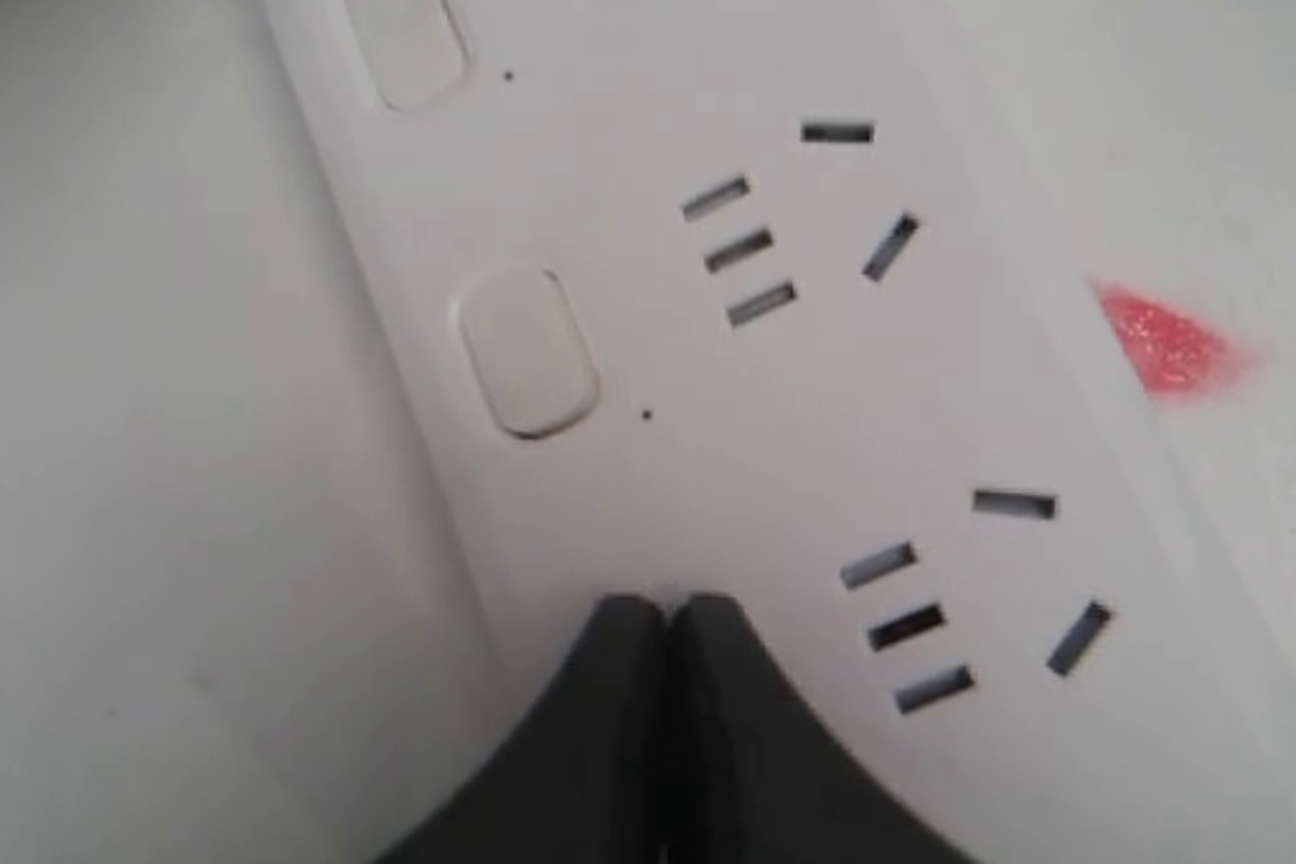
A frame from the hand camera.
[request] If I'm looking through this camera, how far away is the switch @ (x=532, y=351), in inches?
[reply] 5.2 in
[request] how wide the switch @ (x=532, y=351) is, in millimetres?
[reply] 12 mm
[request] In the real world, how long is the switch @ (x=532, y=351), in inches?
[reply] 0.7 in
